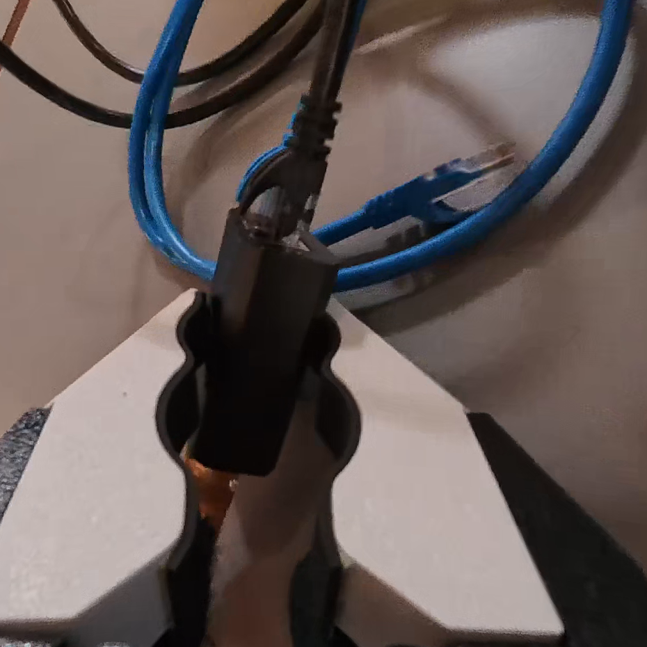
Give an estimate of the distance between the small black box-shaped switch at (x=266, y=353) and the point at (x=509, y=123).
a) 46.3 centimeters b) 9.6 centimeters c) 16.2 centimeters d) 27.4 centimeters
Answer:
b
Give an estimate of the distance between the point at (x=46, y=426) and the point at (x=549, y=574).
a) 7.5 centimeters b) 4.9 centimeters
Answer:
a
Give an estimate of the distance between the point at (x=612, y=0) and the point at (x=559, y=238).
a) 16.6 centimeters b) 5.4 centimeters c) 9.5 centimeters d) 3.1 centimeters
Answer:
b
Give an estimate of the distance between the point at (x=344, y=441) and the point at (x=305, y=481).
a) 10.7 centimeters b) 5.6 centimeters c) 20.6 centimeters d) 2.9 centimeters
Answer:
b
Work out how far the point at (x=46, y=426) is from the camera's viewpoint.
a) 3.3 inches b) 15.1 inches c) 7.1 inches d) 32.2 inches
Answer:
a
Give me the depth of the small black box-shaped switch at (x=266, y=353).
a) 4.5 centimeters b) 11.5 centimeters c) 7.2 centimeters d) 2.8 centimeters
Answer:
b
